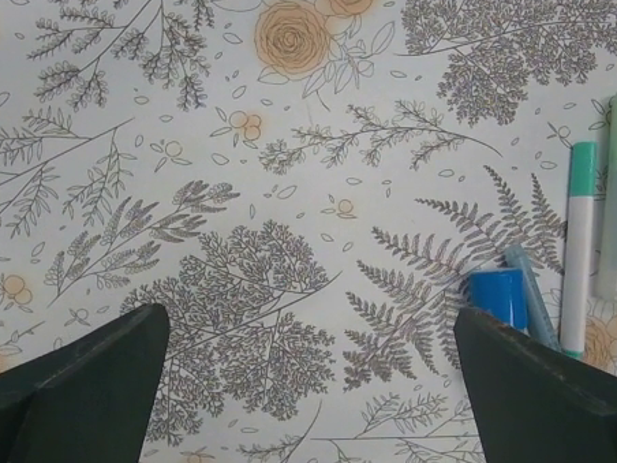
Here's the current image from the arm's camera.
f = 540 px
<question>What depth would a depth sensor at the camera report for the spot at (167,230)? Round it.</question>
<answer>28 centimetres</answer>
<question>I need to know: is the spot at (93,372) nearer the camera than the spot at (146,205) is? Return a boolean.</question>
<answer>True</answer>
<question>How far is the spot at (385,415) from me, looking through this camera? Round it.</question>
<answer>29 centimetres</answer>
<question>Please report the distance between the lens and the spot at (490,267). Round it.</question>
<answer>30 centimetres</answer>
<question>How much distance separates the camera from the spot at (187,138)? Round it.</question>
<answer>28 centimetres</answer>
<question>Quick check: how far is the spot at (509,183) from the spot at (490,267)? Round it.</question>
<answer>5 centimetres</answer>
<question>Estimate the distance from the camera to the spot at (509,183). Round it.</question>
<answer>30 centimetres</answer>
